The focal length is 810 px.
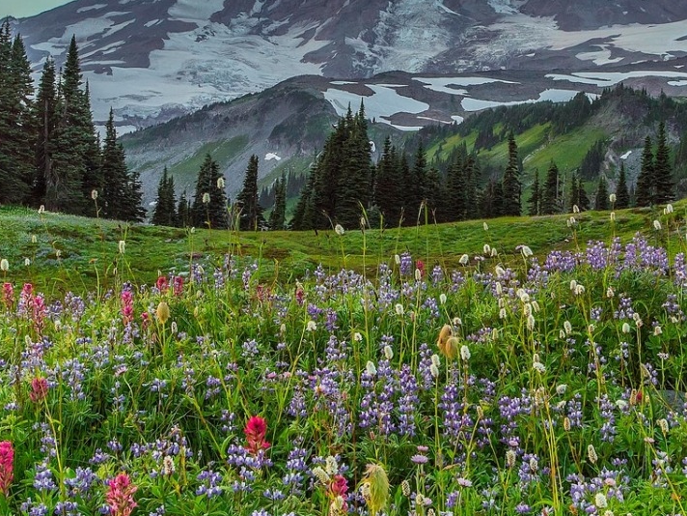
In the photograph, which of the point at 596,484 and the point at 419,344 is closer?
the point at 596,484

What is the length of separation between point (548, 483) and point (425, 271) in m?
5.58

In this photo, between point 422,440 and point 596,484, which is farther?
point 422,440

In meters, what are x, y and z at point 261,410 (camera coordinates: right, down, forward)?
(-0.59, 1.14, 6.51)

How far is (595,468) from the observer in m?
5.57

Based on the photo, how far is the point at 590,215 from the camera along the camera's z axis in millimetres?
55334

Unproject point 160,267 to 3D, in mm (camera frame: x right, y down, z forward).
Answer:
(-7995, 253, 38056)

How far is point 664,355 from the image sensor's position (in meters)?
6.71

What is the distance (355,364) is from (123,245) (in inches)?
134

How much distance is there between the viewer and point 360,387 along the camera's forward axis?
6.90 meters

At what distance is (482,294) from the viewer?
946cm

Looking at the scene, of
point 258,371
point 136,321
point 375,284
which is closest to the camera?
point 258,371

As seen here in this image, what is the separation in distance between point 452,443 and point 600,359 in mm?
2572

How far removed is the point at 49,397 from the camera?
6.82m

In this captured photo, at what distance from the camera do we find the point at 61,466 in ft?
18.1

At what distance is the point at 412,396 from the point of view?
21.4 ft

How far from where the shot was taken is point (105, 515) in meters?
4.99

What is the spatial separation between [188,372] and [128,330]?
1.16m

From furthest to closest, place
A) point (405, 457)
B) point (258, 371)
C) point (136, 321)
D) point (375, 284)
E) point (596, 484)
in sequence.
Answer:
point (375, 284)
point (136, 321)
point (258, 371)
point (405, 457)
point (596, 484)

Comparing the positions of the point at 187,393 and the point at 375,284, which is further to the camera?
the point at 375,284

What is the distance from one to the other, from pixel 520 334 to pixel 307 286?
11.0 feet

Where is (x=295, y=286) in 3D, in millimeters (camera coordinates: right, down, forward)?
(-511, 307, 9928)

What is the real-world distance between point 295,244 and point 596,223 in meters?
19.9
